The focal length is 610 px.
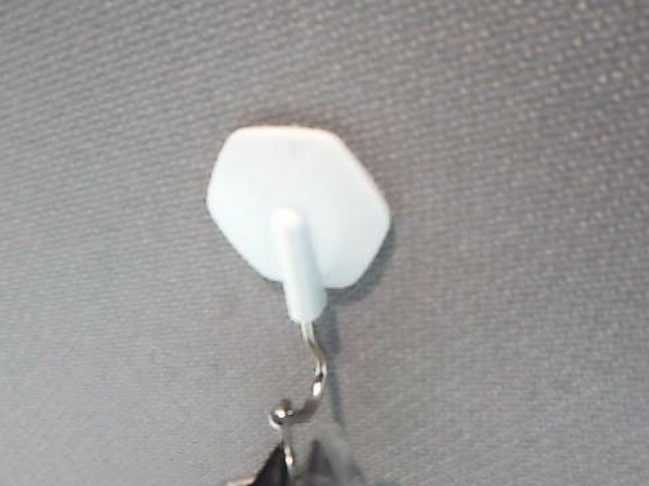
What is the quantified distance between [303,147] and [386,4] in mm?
26

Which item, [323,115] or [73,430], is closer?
[323,115]

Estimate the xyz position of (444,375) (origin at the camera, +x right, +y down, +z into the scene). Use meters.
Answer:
(0.024, 0.026, 0.120)

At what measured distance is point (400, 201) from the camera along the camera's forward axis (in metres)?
0.100

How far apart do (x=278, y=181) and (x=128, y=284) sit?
0.168 feet

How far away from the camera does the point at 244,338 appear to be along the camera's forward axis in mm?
133

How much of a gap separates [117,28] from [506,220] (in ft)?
0.228

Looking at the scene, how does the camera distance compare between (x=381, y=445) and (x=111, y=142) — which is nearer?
(x=111, y=142)

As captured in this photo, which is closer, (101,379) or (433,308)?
(433,308)

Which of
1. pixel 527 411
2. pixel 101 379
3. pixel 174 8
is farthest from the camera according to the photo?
pixel 101 379

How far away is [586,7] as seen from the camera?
0.243 feet

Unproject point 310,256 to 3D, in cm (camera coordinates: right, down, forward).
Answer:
(-0.2, 0.2, 10.9)

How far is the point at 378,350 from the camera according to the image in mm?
122

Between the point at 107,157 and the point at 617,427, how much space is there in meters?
0.107

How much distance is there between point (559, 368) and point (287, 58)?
0.072 metres

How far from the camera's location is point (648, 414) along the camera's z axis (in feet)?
0.354

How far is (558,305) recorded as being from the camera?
0.101m

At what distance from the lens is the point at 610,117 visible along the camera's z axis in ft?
0.265

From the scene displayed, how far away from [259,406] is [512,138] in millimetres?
89

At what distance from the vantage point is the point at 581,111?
0.268ft

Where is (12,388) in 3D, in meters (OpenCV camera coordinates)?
(-0.084, 0.039, 0.174)

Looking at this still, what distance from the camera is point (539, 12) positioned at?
0.250ft

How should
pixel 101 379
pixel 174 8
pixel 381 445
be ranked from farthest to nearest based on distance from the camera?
pixel 101 379
pixel 381 445
pixel 174 8
